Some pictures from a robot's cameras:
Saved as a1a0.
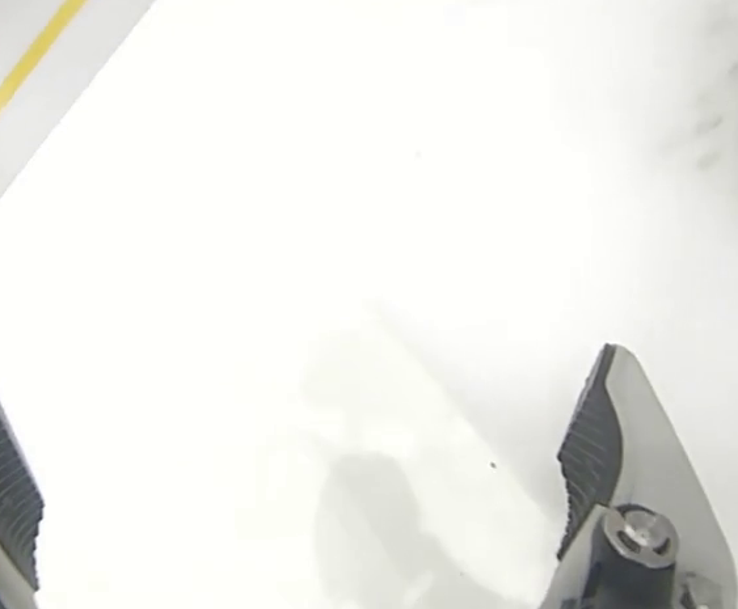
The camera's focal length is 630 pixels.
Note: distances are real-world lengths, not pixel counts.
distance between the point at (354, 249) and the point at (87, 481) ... 0.167 m
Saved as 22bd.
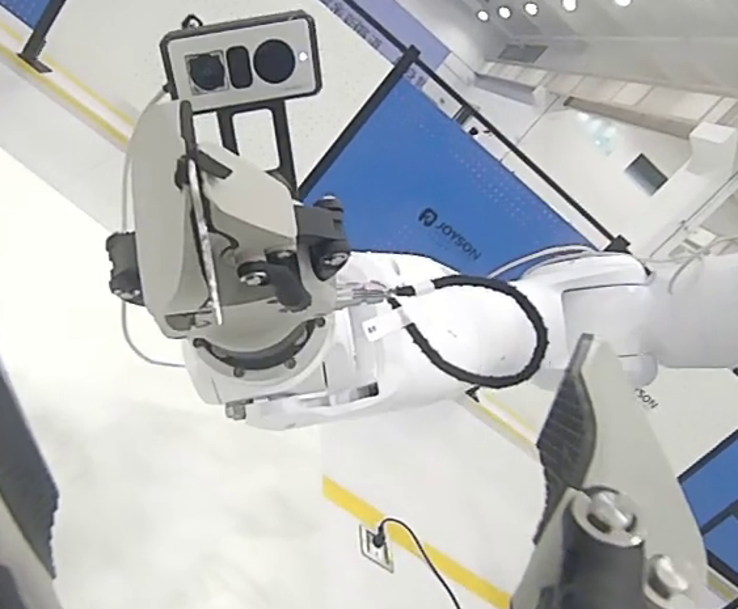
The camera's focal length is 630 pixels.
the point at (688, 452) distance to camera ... 4.188 m
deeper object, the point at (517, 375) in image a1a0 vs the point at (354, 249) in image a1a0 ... the point at (354, 249) in image a1a0
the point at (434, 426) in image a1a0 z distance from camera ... 0.237 m
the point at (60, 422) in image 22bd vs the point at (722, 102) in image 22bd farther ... the point at (722, 102) in image 22bd
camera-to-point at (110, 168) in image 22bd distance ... 2.581 m
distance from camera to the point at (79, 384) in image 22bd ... 0.419 m
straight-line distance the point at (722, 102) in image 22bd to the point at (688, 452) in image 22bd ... 3.743 m
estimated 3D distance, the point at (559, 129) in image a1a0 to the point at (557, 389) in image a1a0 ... 0.106 m
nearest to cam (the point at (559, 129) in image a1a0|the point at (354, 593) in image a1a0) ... the point at (354, 593) in image a1a0
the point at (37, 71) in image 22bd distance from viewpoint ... 2.782 m
